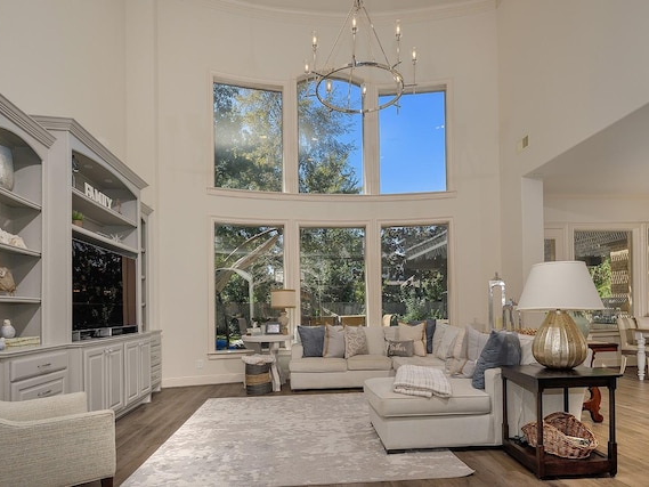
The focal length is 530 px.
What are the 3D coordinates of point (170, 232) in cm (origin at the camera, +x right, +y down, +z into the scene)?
(-213, -16, 734)

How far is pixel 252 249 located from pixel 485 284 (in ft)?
11.5

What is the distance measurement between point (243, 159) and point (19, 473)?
579 centimetres

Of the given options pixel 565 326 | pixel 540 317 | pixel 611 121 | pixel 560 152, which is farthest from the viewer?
pixel 540 317

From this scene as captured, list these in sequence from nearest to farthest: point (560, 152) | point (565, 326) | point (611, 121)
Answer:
point (565, 326) < point (611, 121) < point (560, 152)

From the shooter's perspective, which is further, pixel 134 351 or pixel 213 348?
pixel 213 348

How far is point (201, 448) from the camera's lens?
13.5 feet

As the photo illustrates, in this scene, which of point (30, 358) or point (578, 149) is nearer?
point (30, 358)

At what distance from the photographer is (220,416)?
5.23 m

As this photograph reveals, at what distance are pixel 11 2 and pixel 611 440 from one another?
593cm

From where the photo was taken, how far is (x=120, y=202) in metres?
6.05

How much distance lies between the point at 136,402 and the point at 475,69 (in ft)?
21.3

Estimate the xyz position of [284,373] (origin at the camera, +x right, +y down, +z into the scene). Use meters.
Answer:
(-0.57, 1.85, 7.48)

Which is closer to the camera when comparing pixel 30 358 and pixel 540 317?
pixel 30 358

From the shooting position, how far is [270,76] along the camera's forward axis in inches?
312

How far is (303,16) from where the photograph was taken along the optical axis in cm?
798

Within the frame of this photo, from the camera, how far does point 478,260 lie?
781cm

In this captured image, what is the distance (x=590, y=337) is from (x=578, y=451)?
5917 mm

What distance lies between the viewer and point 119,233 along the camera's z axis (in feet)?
20.0

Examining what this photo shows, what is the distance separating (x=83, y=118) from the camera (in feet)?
19.9

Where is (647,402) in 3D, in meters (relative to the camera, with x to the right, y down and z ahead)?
(3.50, 1.72, 5.61)

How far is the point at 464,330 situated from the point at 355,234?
2735 mm

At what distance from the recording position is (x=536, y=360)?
3.76 meters
